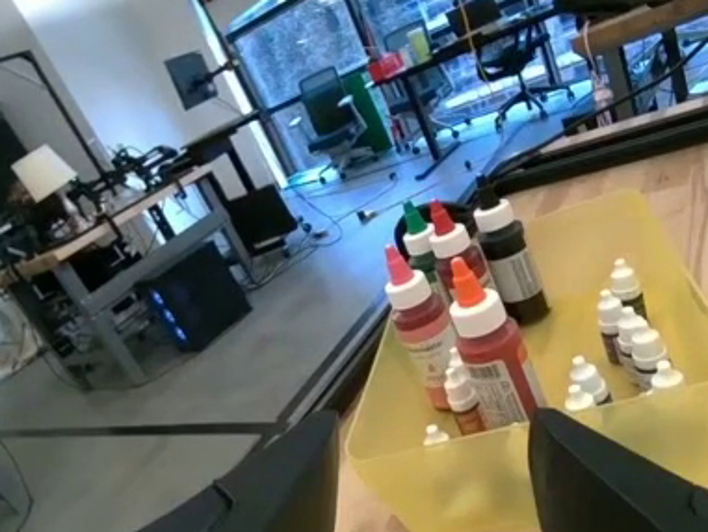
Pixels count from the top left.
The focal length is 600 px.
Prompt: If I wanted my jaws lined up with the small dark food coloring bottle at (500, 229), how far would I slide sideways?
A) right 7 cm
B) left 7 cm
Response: A) right 7 cm

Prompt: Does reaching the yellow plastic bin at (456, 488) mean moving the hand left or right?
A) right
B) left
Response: A) right

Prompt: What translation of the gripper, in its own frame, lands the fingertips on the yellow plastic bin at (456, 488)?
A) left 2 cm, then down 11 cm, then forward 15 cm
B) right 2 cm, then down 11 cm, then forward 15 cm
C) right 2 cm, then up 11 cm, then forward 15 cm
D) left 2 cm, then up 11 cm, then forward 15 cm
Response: B) right 2 cm, then down 11 cm, then forward 15 cm

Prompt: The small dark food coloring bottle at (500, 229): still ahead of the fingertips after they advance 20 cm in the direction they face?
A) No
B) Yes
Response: B) Yes

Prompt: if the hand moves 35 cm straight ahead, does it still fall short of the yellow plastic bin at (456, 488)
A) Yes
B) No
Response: B) No

